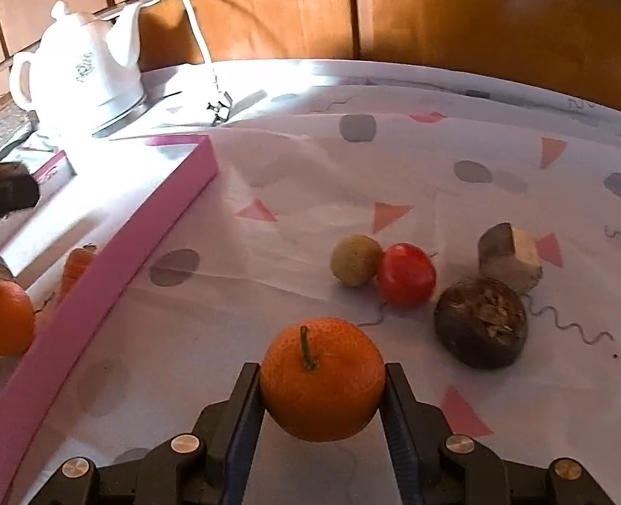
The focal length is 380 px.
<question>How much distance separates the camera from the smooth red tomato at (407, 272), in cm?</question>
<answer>The smooth red tomato at (407, 272) sits about 16.6 cm away.</answer>
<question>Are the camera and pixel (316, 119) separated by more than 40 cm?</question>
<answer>Nope.</answer>
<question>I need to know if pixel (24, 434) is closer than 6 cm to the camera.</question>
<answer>Nope.</answer>
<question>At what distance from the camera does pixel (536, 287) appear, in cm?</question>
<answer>Maybe 17.6 cm.</answer>
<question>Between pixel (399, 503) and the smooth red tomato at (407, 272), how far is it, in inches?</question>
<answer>About 3.9 in, straight-line.</answer>
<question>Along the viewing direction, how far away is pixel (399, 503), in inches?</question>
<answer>Somewhere near 4.2 in.</answer>
